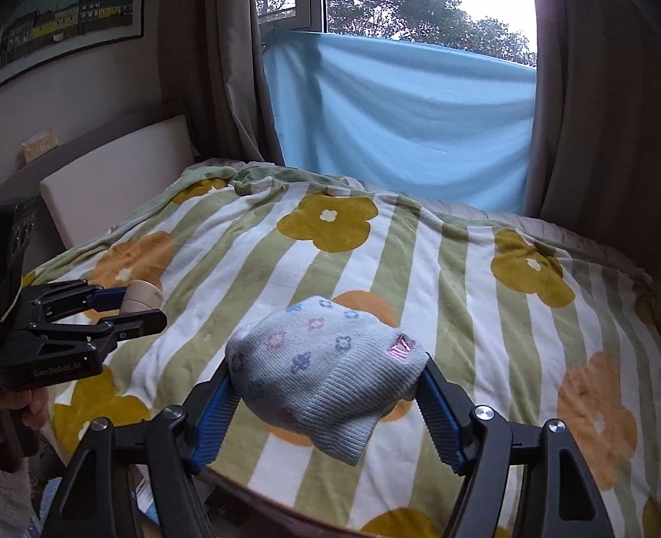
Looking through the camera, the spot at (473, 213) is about 78.4 centimetres away.
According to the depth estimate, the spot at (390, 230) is 66.7 centimetres from the camera.
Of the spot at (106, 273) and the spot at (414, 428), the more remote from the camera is the spot at (106, 273).
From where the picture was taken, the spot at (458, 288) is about 52.3 centimetres away.
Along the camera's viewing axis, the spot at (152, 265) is 54.9 centimetres out.
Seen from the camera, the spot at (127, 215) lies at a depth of 62.6 centimetres.
